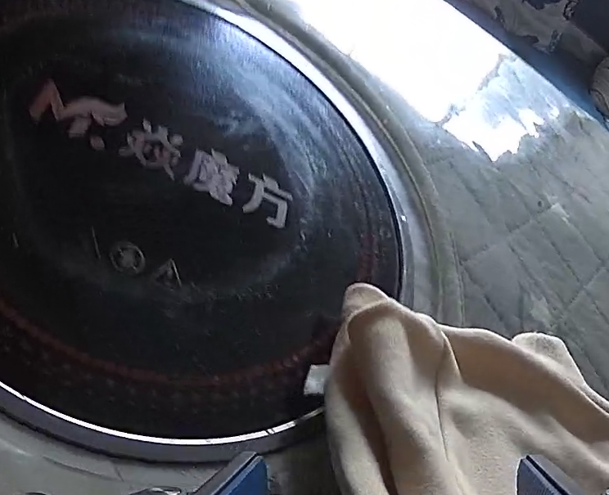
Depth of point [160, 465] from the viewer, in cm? Approx. 16.8 cm
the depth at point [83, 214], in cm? Approx. 20.4 cm
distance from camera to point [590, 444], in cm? Approx. 20.4 cm
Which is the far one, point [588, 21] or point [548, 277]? Point [588, 21]
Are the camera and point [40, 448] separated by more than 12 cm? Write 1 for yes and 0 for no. 1
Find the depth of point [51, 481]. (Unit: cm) Approx. 14.8 cm
